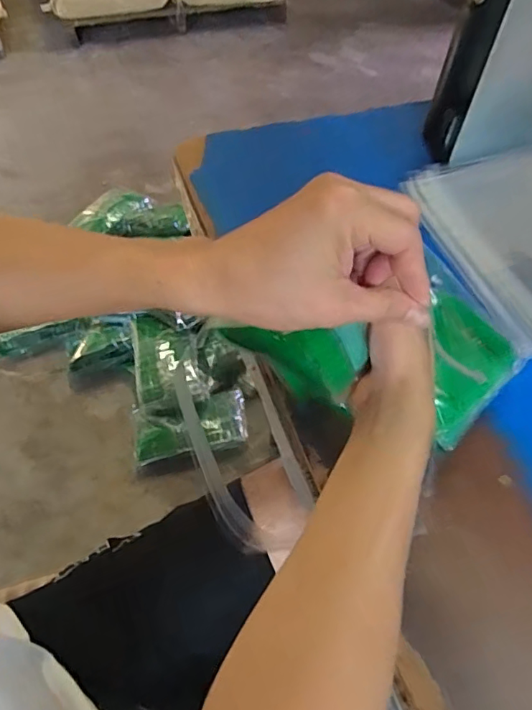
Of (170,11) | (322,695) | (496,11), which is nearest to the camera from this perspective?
(322,695)

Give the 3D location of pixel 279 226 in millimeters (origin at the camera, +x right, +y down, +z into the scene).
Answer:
(7, -68, 272)

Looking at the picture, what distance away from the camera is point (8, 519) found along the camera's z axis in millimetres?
1159

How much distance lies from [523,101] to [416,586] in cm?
61.0

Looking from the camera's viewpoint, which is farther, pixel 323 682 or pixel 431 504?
pixel 431 504

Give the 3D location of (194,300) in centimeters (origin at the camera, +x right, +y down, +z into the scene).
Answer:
(-4.0, -3.1, 28.7)

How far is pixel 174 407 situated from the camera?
120.5cm

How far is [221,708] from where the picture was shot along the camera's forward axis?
24.8 centimetres

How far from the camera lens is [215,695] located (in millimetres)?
255

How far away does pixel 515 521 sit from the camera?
425 mm

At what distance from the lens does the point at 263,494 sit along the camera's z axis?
1.592 feet

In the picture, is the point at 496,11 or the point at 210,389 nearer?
the point at 496,11

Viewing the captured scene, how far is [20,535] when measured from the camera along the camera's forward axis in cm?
114.5

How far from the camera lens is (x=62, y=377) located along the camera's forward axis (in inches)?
54.82

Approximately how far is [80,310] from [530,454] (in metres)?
0.456

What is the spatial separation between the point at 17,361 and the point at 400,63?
201.2 cm

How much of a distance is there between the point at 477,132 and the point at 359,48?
2.001m

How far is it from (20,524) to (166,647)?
83.0 cm

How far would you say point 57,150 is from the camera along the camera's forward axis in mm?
2215

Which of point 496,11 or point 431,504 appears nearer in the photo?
point 431,504

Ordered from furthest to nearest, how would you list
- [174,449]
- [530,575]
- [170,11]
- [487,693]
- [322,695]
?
[170,11], [174,449], [530,575], [487,693], [322,695]

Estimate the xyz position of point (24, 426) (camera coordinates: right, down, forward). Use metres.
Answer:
(-0.615, 0.183, 1.301)

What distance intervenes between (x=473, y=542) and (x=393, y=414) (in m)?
0.172
